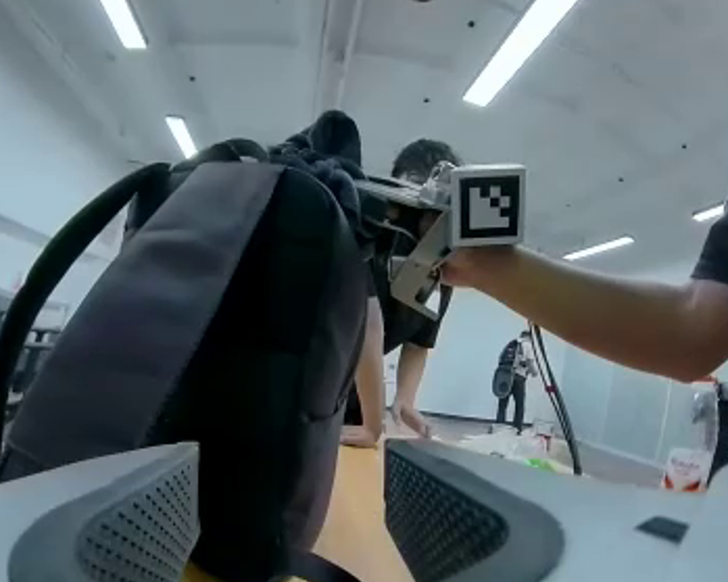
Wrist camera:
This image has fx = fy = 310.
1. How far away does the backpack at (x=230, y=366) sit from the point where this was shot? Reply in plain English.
About 0.22 m.
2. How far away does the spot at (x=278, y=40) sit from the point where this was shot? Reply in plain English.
About 2.37 m.
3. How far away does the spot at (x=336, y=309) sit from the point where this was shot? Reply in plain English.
About 0.25 m.
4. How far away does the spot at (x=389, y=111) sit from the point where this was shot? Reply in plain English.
About 3.46 m.
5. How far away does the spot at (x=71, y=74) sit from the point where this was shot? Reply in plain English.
About 2.03 m.
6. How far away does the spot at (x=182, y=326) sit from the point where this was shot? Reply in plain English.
About 0.14 m.
